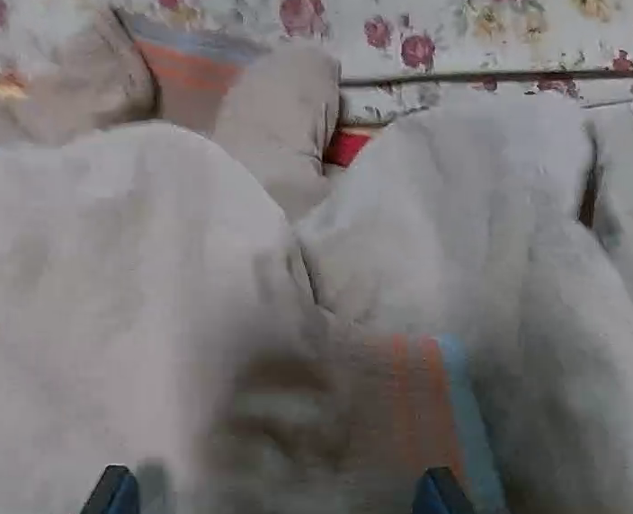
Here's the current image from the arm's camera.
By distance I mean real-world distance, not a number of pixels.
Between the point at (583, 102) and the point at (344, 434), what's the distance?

The Euclidean distance from the point at (583, 102) to the point at (344, 434) measures 27.2 centimetres.

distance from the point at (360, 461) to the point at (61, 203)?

Measured point to point, the point at (360, 461) and the point at (61, 203) are 10.4 centimetres apart.

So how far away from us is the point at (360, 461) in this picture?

The point at (360, 461) appears at a camera distance of 11.3 centimetres.

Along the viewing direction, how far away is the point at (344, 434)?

From where the picture was taken, the point at (344, 434) is about 11.5 centimetres away.

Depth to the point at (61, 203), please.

The camera's distance to the point at (61, 203) comes out to 14.2 centimetres.

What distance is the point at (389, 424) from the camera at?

Measured from the camera, the point at (389, 424) is 11.9 centimetres away.

